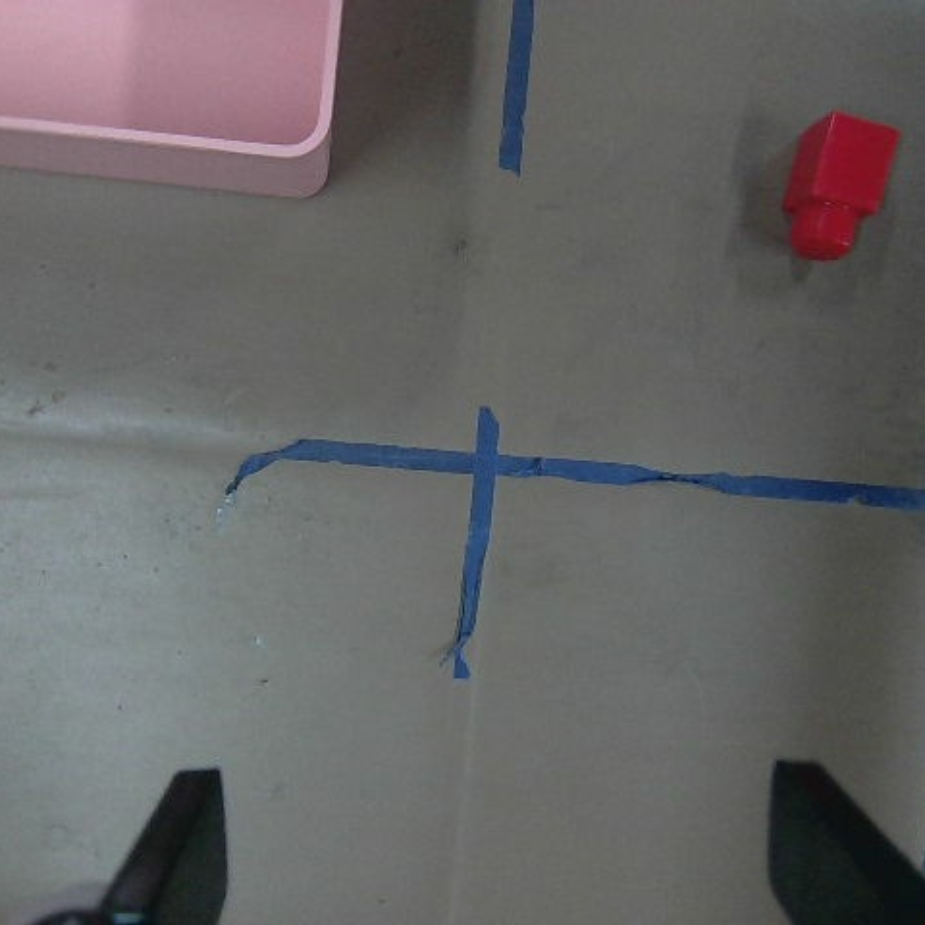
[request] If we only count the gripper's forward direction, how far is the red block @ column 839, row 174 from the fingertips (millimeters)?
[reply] 241 mm more.
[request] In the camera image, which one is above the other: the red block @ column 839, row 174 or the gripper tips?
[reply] In the camera image, the red block @ column 839, row 174 is above the gripper tips.
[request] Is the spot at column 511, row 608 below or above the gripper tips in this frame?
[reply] In the frame, the spot at column 511, row 608 is above the gripper tips.
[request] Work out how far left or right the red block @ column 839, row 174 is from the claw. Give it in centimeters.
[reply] 16 cm right, more or less.
